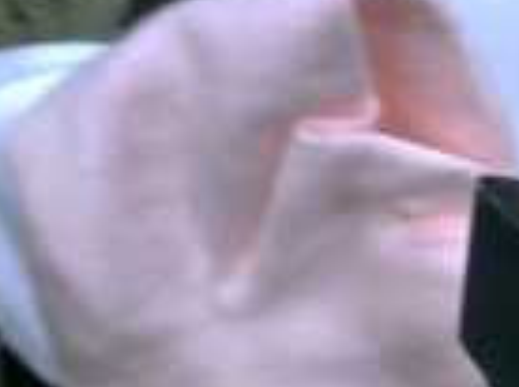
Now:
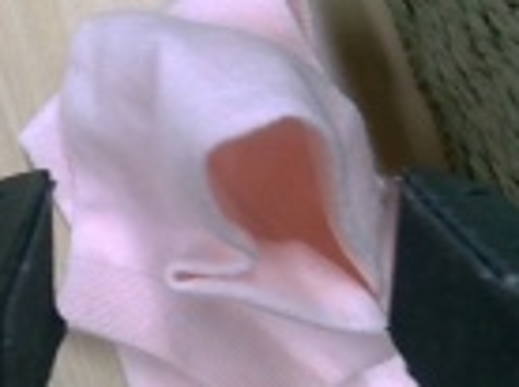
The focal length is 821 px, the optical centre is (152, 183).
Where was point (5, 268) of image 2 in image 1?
on the gripper
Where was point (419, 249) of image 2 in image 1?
on the gripper
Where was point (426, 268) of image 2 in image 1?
on the gripper
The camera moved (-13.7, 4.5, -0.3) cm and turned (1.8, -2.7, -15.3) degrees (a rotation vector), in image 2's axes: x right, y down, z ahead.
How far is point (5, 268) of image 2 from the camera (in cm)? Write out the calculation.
In image 1: it moves with the camera, so can't triangulate
Estimated depth ≈ 8.0 cm
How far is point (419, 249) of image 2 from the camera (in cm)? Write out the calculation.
In image 1: it moves with the camera, so can't triangulate
Estimated depth ≈ 9.3 cm
